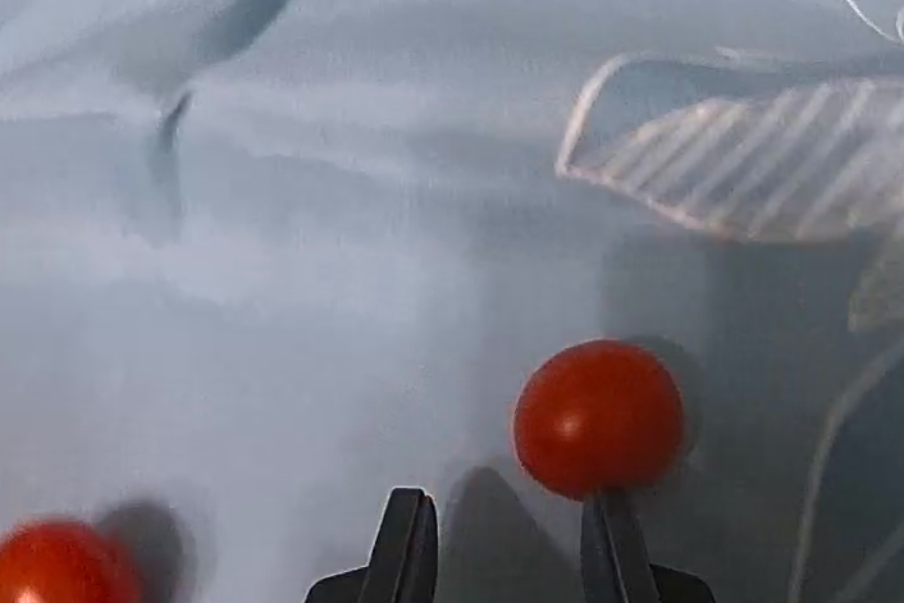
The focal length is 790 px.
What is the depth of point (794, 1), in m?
0.20
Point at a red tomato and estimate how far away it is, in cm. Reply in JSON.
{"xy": [601, 415], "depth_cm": 12.3}
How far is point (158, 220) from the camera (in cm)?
16.7
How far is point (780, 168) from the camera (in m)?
0.15
